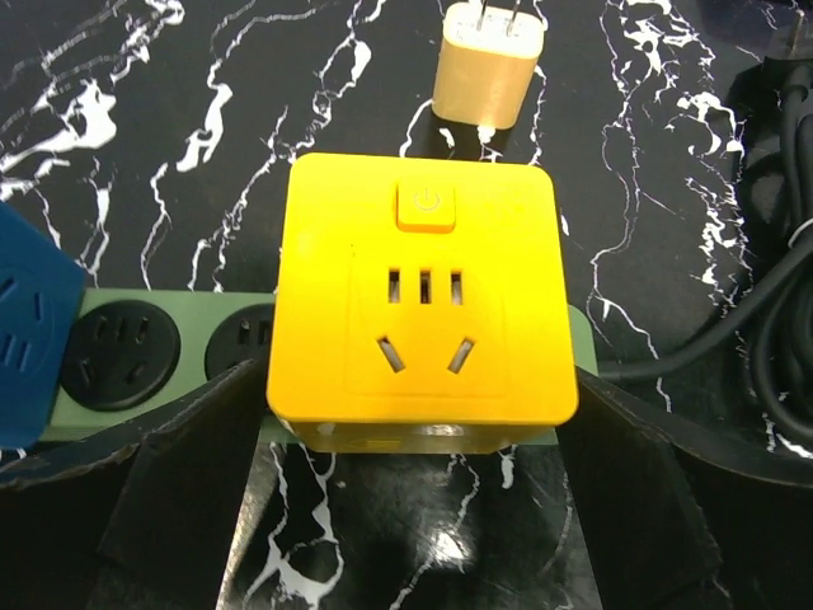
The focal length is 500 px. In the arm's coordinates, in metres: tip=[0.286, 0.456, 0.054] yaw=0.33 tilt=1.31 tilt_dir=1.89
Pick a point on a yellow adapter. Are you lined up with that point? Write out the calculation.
Yellow adapter: pixel (422, 329)
Going straight down, the gripper lands at: (405, 375)
Offset right in the picture ~ 0.002 m
Offset up in the picture ~ -0.006 m (as if seen from straight overhead; perspective puts the point's pixel above the landing spot)
Picture right, in the arm's axes = (cos(yaw), sin(yaw)) = (cos(0.33), sin(0.33)) = (0.946, 0.324)
Picture up, in the arm's axes = (-sin(yaw), cos(yaw)) = (-0.324, 0.946)
Move = offset right * picture right + offset up * picture up = 0.002 * (0.946, 0.324) + (-0.006) * (-0.324, 0.946) = (0.004, -0.005) m
Target = tip + move = (0.286, 0.456) + (0.004, -0.005) = (0.290, 0.451) m
Distance to move = sqrt(0.004**2 + (-0.005)**2) = 0.006 m
Lined up (within 0.02 m)? 0.006 < 0.02, so yes
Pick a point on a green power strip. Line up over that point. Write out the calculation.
Green power strip: pixel (198, 311)
Going straight down, the gripper lands at: (405, 375)
Offset right in the picture ~ -0.068 m
Offset up in the picture ~ 0.023 m
Picture right, in the arm's axes = (cos(yaw), sin(yaw)) = (cos(0.33), sin(0.33)) = (0.946, 0.324)
Picture up, in the arm's axes = (-sin(yaw), cos(yaw)) = (-0.324, 0.946)
Move = offset right * picture right + offset up * picture up = -0.068 * (0.946, 0.324) + 0.023 * (-0.324, 0.946) = (-0.072, 0.000) m
Target = tip + move = (0.286, 0.456) + (-0.072, 0.000) = (0.214, 0.456) m
Distance to move = sqrt((-0.072)**2 + 0.000**2) = 0.072 m
Lined up to begin with (within 0.02 m)? 0.072 >= 0.02, so no
